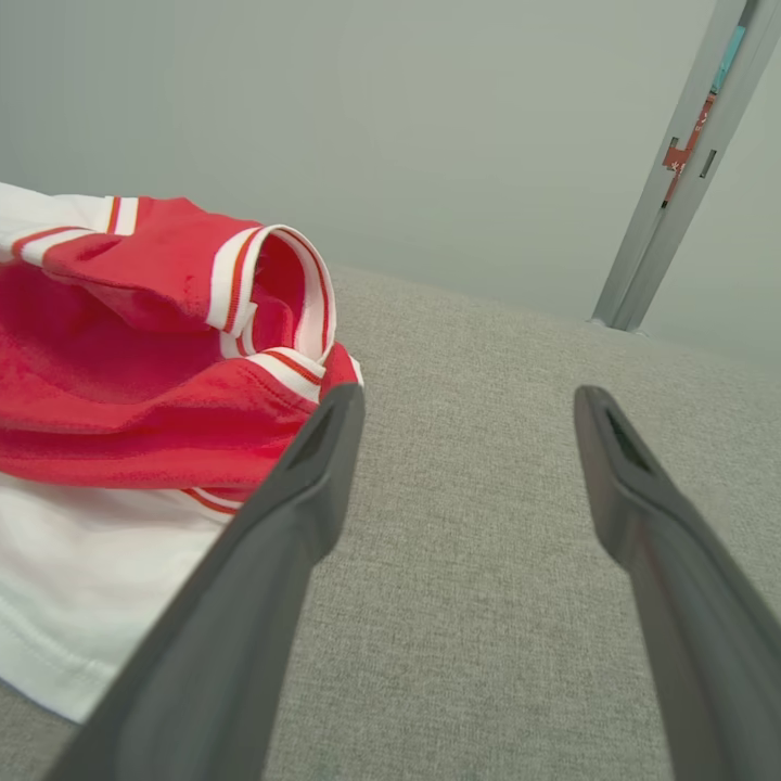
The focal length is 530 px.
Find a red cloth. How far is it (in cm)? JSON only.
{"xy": [122, 361], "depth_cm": 21.8}
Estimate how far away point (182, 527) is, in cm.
20.6
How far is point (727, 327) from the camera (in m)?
0.777
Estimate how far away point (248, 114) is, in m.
0.673
